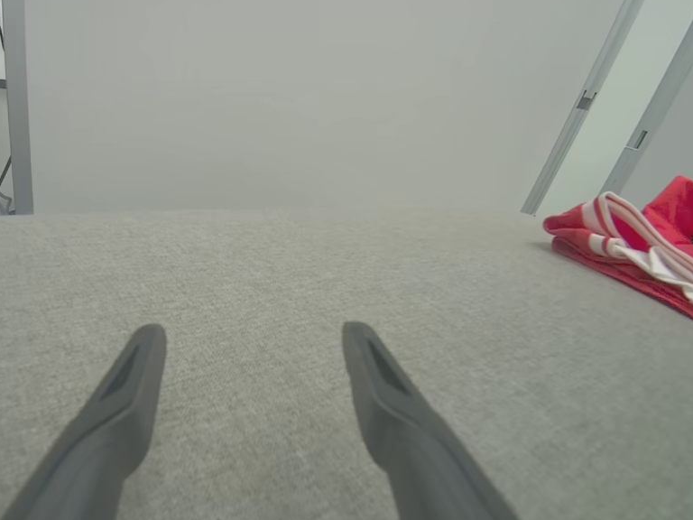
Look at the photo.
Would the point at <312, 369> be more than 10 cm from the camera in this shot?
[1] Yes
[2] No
[1] Yes
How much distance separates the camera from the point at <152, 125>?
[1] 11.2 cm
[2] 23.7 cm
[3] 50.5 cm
[3] 50.5 cm
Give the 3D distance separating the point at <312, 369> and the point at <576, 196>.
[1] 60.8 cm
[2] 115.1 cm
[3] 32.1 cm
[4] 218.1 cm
[2] 115.1 cm
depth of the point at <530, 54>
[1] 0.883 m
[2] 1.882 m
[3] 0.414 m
[1] 0.883 m
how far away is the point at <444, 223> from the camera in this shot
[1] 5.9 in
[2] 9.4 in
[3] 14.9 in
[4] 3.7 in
[3] 14.9 in
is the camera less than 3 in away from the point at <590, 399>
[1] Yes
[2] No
[2] No
